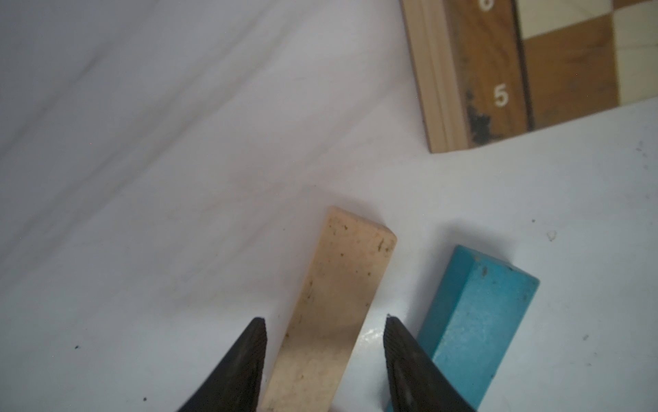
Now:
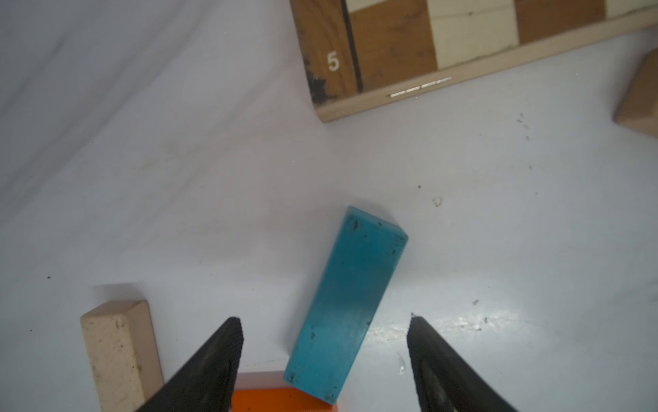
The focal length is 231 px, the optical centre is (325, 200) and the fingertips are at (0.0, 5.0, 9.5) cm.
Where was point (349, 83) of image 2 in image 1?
[518, 121]
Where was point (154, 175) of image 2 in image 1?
[218, 218]
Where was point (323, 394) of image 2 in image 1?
out of view
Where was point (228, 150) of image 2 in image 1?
[315, 186]
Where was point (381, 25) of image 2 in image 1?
[559, 55]
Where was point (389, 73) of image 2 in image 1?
[564, 109]
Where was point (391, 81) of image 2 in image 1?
[566, 118]
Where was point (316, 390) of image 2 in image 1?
out of view
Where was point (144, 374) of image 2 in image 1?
out of view
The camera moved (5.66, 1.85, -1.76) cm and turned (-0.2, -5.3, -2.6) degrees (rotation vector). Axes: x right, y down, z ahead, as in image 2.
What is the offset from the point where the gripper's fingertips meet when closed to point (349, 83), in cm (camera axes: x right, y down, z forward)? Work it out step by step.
Match in image 1: (518, 121)
Lens distortion: small
Without the rotation = (518, 121) rotated by (0.2, 5.3, 2.6) degrees = (562, 123)
Parallax in x = 562 - 349 = 213 px
Pixels from centre = 562 - 325 = 237 px
Depth = (focal length × move right - pixels from centre × move ahead) / parallax = (231 × 5.66 - 237 × (-1.76)) / 213 = (1307.46 - (-417.12)) / 213 = 1724.58 / 213 = 8.1 cm
Right of the camera ≈ 0.8 cm
Down from the camera ≈ -3.9 cm
From the fingertips = (right, down, depth) - fingertips = (0.8, -3.9, 8.1) - (0.0, 5.0, 9.5) = (0.8, -8.9, -1.4) cm
Between the fingers? no
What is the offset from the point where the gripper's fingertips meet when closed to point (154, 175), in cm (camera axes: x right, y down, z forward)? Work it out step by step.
Match in image 1: (218, 218)
Lens distortion: small
Without the rotation = (218, 218) rotated by (0.2, 5.3, 2.6) degrees = (242, 212)
Parallax in x = 242 - 154 = 88 px
Pixels from centre = 242 - 325 = -83 px
Depth = (focal length × move right - pixels from centre × move ahead) / parallax = (231 × 5.66 - (-83) × (-1.76)) / 88 = (1307.46 - 146.08) / 88 = 1161.38 / 88 = 13.2 cm
Right of the camera = (x - centre x) × depth / focal length = (154 - 325) × 13.2 / 231 = -9.8 cm
Down from the camera = (y - centre y) × depth / focal length = (175 - 200) × 13.2 / 231 = -1.4 cm
From the fingertips = (right, down, depth) - fingertips = (-9.8, -1.4, 13.2) - (0.0, 5.0, 9.5) = (-9.8, -6.4, 3.7) cm
Between the fingers? no
